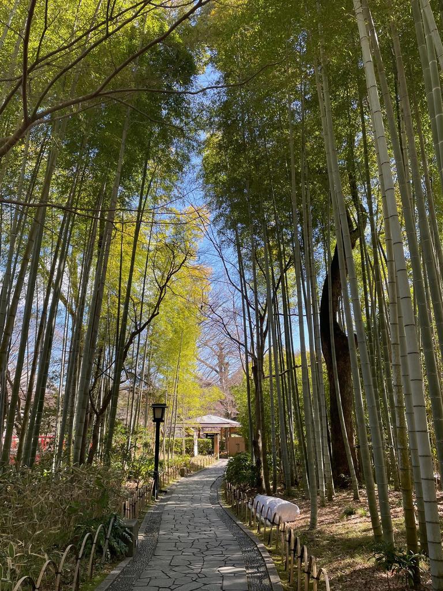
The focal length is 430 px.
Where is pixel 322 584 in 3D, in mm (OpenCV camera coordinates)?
(631, 1802, 2666)

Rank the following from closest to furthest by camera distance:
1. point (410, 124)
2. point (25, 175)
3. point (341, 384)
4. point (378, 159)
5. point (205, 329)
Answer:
point (378, 159), point (410, 124), point (25, 175), point (341, 384), point (205, 329)

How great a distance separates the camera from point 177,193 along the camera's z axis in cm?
664

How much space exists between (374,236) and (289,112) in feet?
5.93

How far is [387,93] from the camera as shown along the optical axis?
2.96 m

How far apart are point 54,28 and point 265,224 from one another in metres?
3.47

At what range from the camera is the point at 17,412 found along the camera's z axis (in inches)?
352

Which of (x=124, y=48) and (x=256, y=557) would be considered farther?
(x=124, y=48)

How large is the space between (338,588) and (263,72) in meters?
4.25

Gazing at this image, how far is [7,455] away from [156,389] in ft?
32.5

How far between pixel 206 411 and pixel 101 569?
58.0 ft

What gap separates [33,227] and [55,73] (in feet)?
4.43

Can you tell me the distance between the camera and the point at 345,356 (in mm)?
7047

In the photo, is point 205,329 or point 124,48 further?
point 205,329

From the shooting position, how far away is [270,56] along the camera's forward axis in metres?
4.00

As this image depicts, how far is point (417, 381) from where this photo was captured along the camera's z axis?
2197 mm

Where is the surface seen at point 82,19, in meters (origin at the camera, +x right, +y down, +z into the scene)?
(-1.30, -2.58, 3.99)

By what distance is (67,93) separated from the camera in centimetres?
424

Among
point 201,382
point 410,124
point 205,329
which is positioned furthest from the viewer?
point 201,382

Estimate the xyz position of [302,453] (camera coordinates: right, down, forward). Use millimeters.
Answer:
(1277, 2485, 6742)

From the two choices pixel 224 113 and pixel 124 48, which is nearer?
pixel 124 48

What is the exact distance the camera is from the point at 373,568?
288 centimetres

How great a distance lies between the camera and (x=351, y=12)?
11.4 ft
